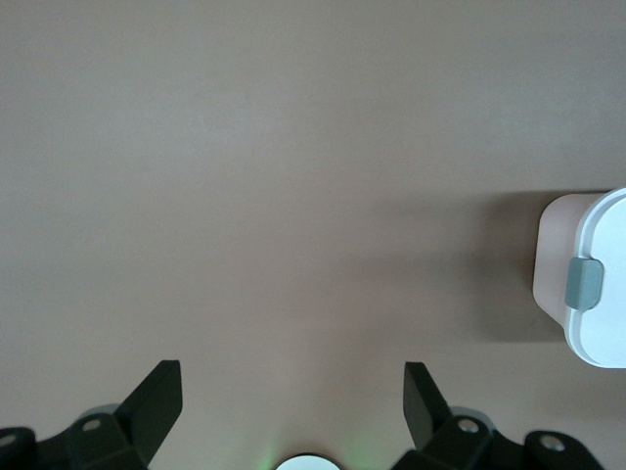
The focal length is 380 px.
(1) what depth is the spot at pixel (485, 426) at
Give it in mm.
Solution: 103 millimeters
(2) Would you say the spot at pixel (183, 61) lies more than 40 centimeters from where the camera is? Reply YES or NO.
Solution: YES
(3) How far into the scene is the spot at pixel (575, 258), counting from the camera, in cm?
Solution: 46.3 centimeters
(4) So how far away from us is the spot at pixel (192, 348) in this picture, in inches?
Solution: 26.0 inches
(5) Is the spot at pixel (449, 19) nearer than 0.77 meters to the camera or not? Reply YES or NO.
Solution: YES
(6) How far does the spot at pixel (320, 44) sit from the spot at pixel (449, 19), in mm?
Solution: 191 millimeters
